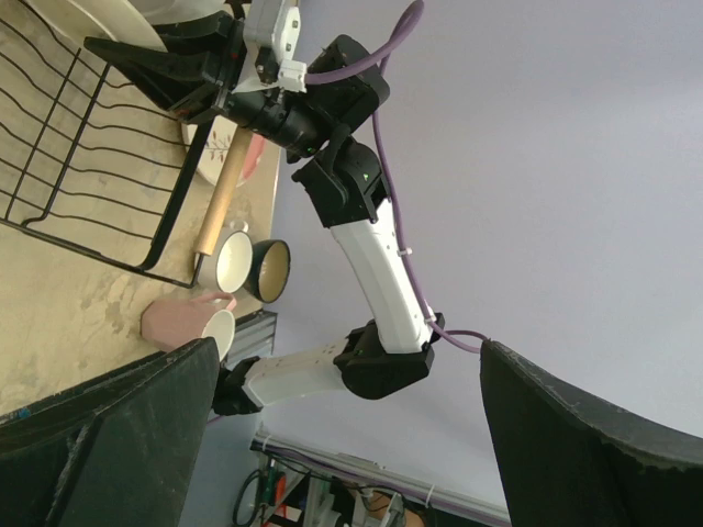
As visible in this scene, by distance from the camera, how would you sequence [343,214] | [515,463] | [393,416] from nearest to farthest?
[515,463] < [343,214] < [393,416]

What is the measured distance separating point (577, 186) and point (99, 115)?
29.93 inches

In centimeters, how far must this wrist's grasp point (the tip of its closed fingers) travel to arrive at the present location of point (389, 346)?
42.8

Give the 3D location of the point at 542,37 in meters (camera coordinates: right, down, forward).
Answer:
(0.346, -0.409, 0.841)

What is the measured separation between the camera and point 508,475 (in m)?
0.11

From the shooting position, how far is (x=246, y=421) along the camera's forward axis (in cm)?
103.0

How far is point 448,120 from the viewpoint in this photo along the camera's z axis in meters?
0.91

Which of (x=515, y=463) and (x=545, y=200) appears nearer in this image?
(x=515, y=463)

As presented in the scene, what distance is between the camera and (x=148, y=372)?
0.358ft

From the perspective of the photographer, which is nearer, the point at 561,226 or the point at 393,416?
the point at 561,226

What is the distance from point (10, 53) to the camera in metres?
0.45

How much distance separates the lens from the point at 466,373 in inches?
37.28

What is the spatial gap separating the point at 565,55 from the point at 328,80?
0.62 metres

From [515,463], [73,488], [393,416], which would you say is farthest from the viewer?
[393,416]

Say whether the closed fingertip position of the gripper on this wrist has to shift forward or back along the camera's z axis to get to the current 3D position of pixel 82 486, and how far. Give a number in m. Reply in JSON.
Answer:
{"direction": "back", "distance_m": 0.070}

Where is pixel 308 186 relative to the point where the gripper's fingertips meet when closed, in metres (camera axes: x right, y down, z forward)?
(-0.041, -0.100, 0.315)

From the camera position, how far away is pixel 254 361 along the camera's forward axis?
0.77 metres

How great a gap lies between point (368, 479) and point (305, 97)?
2.772 feet

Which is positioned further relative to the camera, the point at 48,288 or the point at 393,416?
the point at 393,416

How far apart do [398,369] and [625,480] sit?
0.52 meters

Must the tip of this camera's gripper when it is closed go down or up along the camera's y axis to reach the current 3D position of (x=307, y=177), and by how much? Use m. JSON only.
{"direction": "up", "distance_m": 0.108}

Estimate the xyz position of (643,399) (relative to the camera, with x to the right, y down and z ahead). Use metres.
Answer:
(0.535, 0.249, 0.840)

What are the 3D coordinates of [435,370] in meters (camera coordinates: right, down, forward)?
(0.174, 0.220, 0.968)

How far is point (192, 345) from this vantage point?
5.18 inches

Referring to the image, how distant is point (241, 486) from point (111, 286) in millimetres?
642

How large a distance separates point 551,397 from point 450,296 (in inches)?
34.15

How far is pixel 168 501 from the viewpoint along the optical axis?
111mm
